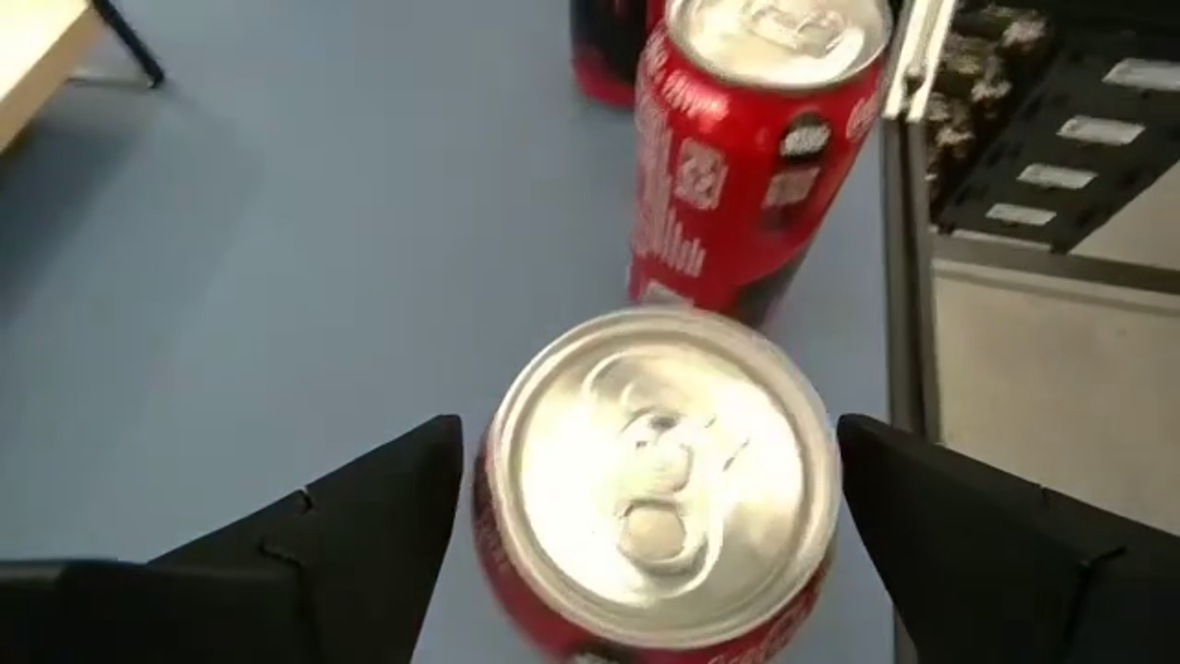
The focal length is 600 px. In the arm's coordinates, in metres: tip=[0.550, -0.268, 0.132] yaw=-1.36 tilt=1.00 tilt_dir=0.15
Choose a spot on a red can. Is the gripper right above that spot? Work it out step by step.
Red can: at (649, 484)
Where the gripper would land: (650, 442)
Offset right in the image: about -0.003 m
Offset up in the image: about -0.014 m
Image right, in the arm's axes = (cos(yaw), sin(yaw)) = (cos(-1.36), sin(-1.36)) = (0.209, -0.978)
Image up, in the arm's axes = (-sin(yaw), cos(yaw)) = (0.978, 0.209)
Move = offset right * image right + offset up * image up = -0.003 * (0.209, -0.978) + (-0.014) * (0.978, 0.209) = (-0.014, 0.000) m
New position = tip + move = (0.550, -0.268) + (-0.014, 0.000) = (0.536, -0.268) m
Length of the move = sqrt((-0.014)^2 + 0.000^2) = 0.014 m
Lined up (within 0.02 m)? 0.014 < 0.02, so yes
